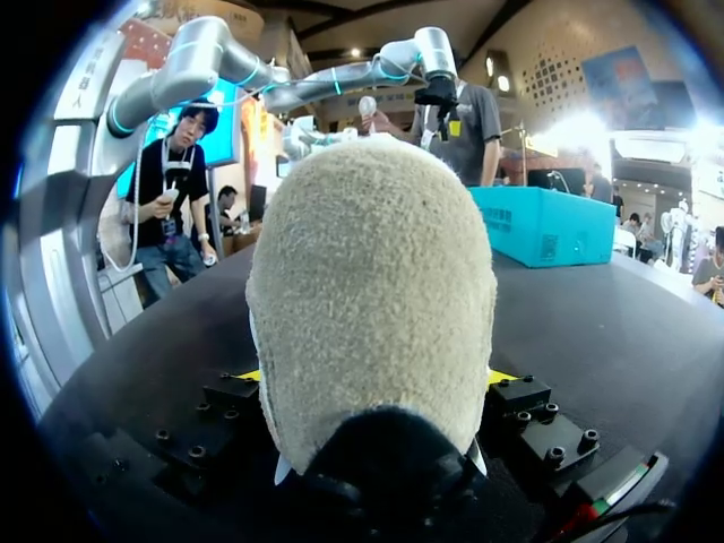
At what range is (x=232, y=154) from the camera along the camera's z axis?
3.558 ft

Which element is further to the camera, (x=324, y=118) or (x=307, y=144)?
(x=324, y=118)

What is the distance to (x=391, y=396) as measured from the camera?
47 millimetres

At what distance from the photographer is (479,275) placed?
57 millimetres

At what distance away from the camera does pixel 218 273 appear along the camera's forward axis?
40.0 cm

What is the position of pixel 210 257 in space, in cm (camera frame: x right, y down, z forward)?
(-91.9, -11.5, 107.3)

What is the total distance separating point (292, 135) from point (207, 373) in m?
1.415

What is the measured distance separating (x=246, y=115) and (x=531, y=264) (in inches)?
206.57

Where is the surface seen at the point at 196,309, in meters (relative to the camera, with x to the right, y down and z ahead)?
(-0.245, 0.042, 0.250)

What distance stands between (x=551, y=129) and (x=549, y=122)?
16.9 centimetres

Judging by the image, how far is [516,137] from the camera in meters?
4.169

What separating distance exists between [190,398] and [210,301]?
195 mm

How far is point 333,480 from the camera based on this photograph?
4.0 centimetres

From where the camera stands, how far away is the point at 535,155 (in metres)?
4.131

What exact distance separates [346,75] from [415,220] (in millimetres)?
755

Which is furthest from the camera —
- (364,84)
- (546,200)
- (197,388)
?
(364,84)

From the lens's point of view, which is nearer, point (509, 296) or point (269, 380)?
point (269, 380)

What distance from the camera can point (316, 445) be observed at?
0.047 m

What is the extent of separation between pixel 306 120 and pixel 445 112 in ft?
5.658

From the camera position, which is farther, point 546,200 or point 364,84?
point 364,84

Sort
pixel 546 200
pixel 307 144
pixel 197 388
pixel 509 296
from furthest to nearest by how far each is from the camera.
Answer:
pixel 307 144
pixel 546 200
pixel 509 296
pixel 197 388

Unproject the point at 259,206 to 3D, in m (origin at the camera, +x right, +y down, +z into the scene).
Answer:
(-1.106, -0.671, 1.957)

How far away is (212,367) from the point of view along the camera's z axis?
152 mm
